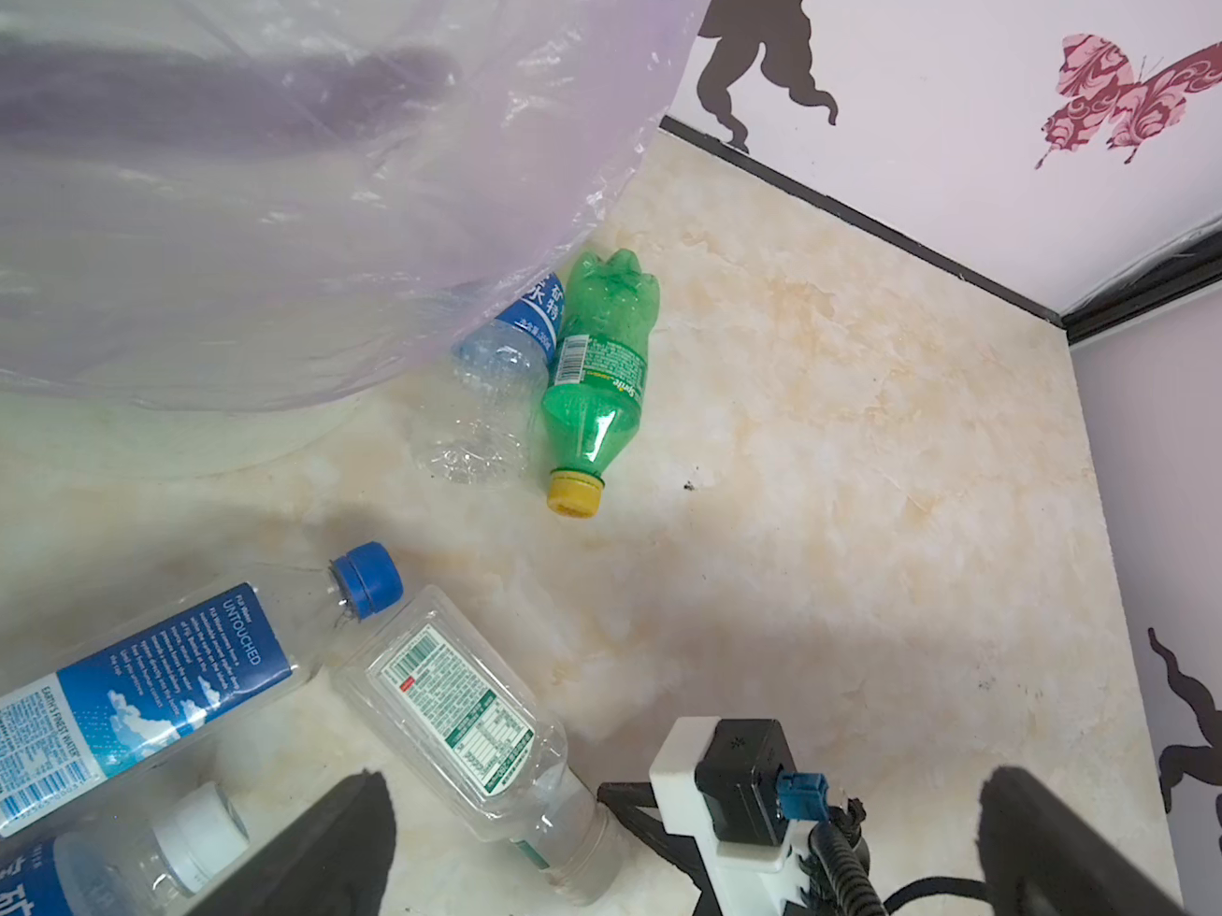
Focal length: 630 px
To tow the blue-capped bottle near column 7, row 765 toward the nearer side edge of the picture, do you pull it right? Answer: no
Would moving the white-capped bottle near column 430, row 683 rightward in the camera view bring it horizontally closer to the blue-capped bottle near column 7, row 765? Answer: no
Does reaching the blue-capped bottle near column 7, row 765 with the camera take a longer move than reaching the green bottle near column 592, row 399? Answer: no
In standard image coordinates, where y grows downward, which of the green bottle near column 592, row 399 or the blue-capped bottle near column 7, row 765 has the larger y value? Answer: the blue-capped bottle
